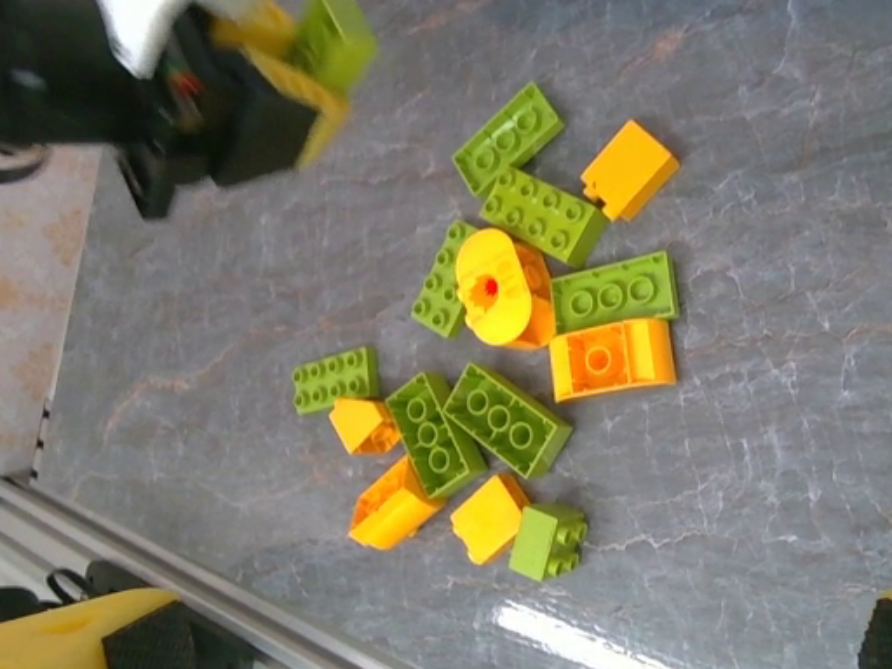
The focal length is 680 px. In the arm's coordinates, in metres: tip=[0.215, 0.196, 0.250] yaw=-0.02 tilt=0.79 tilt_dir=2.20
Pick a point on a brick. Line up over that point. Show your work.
Brick: at (333, 39)
Where the gripper would land: (809, 513)
Error right in the image ≈ -0.162 m
Error up in the image ≈ 0.208 m
Image right, in the arm's axes = (cos(yaw), sin(yaw)) = (cos(-0.02), sin(-0.02)) = (1.000, -0.020)
Image up, in the arm's axes = (-sin(yaw), cos(yaw)) = (0.020, 1.000)
Move = error right × image right + error up × image up = -0.162 × (1.000, -0.020) + 0.208 × (0.020, 1.000) = (-0.158, 0.211) m
Goal = tip + move = (0.215, 0.196) + (-0.158, 0.211) = (0.057, 0.407) m
Length of the move = √((-0.158)² + 0.211²) = 0.264 m
Already lined up (within 0.02 m)? 0.264 ≥ 0.02, so no
